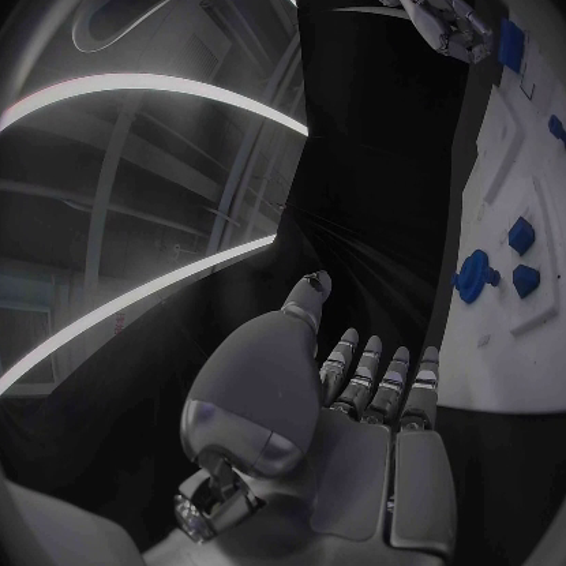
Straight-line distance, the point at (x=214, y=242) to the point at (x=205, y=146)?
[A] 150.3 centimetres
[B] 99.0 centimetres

[B] 99.0 centimetres

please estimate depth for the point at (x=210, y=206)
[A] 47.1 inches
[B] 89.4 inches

[B] 89.4 inches

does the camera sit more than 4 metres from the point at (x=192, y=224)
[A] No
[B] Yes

[A] No

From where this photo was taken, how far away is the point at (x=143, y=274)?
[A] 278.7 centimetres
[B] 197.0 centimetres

[B] 197.0 centimetres

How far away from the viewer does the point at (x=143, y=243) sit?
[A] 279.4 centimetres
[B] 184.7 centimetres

[B] 184.7 centimetres

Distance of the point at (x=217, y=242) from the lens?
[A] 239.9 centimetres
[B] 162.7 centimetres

[A] 239.9 centimetres

